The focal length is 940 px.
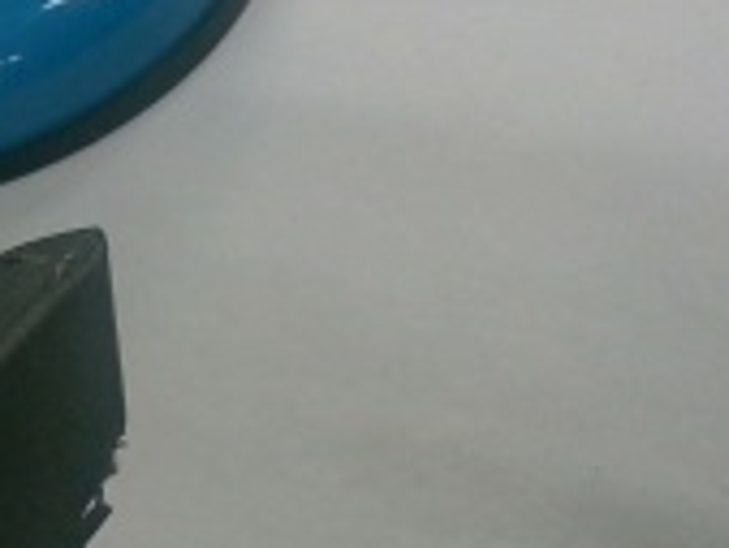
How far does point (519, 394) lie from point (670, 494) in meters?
0.026

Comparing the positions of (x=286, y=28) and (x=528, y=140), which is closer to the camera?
(x=528, y=140)

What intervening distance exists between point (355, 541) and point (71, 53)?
109mm

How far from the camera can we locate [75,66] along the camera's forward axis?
0.183 metres

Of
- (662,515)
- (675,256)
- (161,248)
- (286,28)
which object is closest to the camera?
(662,515)

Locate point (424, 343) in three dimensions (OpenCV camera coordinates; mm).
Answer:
(10, 11, 151)

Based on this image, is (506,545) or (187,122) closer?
(506,545)

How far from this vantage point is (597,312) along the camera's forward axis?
0.485 feet

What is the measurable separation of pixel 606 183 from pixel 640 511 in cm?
5.9

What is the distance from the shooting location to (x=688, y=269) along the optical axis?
5.89 inches

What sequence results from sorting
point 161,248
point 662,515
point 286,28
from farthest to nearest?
1. point 286,28
2. point 161,248
3. point 662,515

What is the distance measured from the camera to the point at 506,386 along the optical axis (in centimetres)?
14.4

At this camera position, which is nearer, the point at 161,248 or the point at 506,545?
the point at 506,545

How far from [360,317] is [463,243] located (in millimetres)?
22

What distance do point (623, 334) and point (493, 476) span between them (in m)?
0.031

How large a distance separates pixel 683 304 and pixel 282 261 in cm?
6.8

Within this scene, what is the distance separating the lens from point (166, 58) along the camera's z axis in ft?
0.633

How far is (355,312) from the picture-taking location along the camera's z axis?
0.156 m

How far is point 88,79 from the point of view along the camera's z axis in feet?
0.608

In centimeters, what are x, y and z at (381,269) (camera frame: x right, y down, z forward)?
(0.3, -0.1, 16.0)

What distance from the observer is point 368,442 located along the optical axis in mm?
143

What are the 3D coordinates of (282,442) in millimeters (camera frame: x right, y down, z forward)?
(-13, 26, 145)

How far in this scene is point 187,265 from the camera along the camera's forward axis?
0.169m
